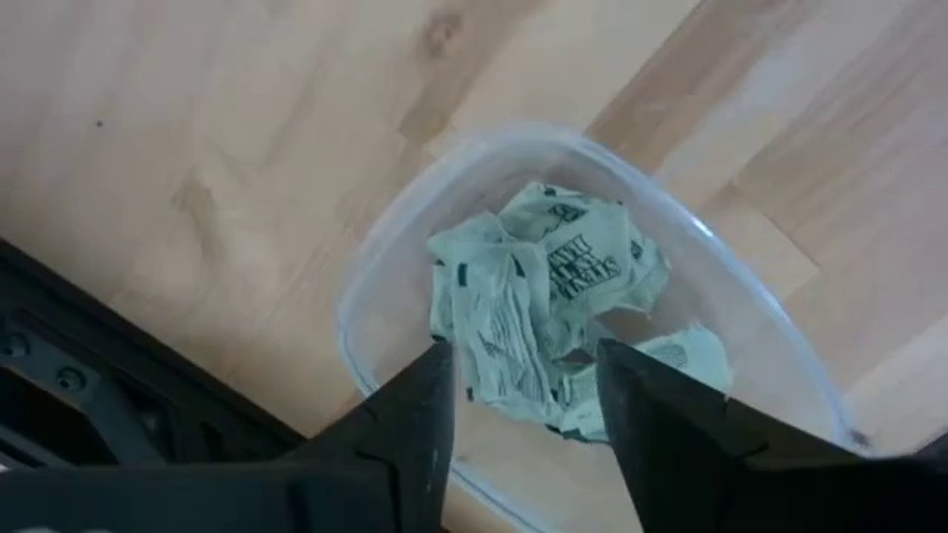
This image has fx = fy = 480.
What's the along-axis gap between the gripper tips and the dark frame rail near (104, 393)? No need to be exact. Roughly 4 cm ahead of the tips.
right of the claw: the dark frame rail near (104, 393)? nope
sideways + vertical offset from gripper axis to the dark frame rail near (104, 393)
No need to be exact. Move the gripper 14 cm to the left and 4 cm down.
